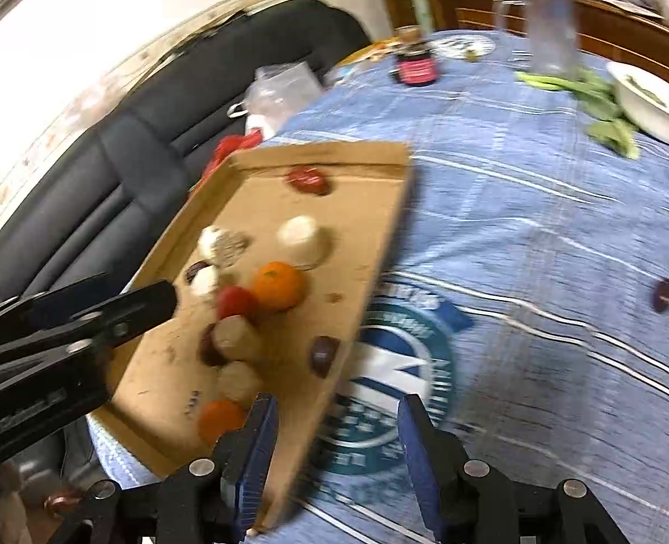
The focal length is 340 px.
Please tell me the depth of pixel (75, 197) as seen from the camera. 85 cm
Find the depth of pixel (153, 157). 94 cm
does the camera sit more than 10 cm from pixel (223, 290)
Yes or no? yes
